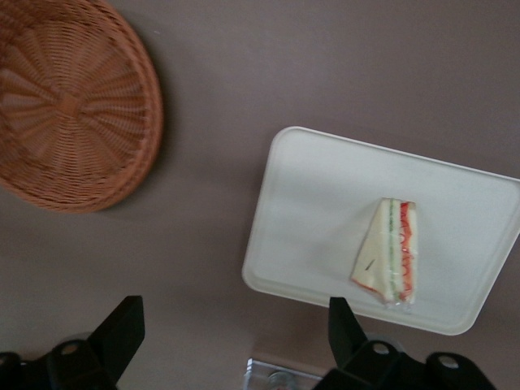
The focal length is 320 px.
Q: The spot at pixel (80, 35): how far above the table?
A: Its height is 1.6 cm.
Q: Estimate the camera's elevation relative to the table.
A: The camera is at 46.0 cm.
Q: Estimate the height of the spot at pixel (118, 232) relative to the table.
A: Its height is 0.0 cm.
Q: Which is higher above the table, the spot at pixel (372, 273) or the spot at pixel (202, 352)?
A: The spot at pixel (372, 273) is higher.
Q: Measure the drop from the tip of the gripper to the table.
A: I'd estimate 31.7 cm.
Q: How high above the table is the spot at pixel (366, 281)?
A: Its height is 2.5 cm.
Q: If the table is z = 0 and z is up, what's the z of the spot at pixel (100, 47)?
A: It's 1.7 cm up.
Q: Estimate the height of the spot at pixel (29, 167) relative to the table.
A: It's 2.0 cm up.
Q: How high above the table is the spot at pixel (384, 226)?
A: Its height is 1.9 cm.
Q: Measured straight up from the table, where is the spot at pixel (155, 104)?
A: It's 5.8 cm up.
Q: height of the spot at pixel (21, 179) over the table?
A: It's 3.7 cm up.
